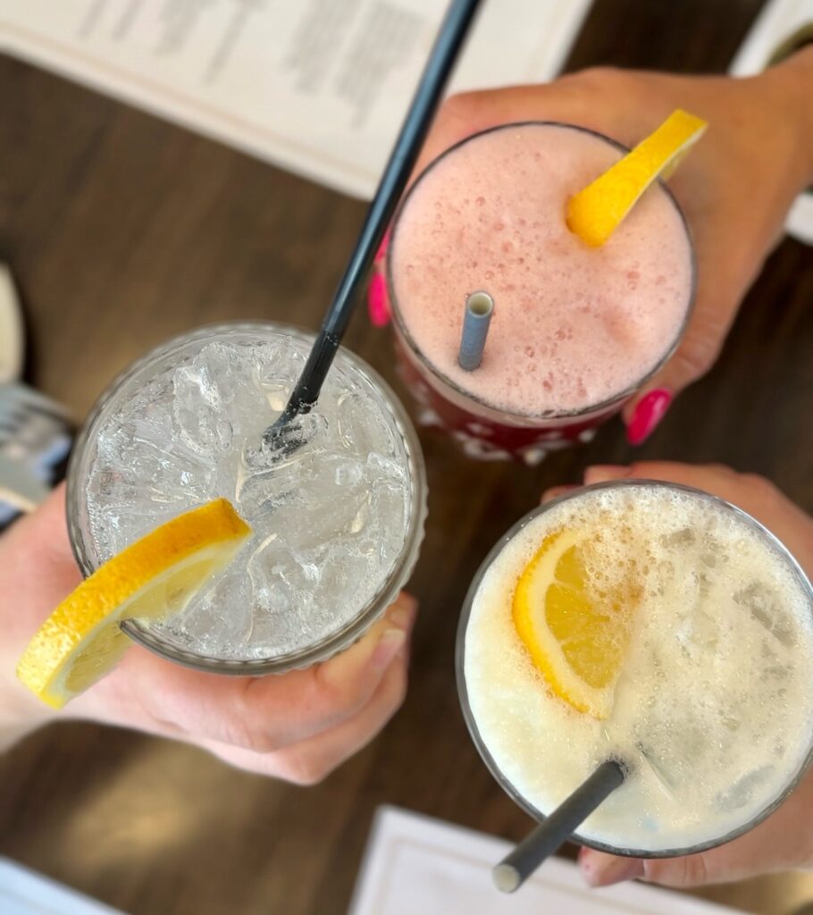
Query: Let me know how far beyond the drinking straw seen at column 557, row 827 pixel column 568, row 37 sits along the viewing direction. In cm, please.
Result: 15.9 cm
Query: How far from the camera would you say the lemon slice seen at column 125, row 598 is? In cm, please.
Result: 27.5 cm
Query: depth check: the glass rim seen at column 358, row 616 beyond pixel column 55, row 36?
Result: nope
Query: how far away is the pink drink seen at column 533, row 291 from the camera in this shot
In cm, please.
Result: 33.7 cm
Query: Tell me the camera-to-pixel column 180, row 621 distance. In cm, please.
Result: 30.9 cm
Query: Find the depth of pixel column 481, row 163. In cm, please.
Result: 34.3 cm
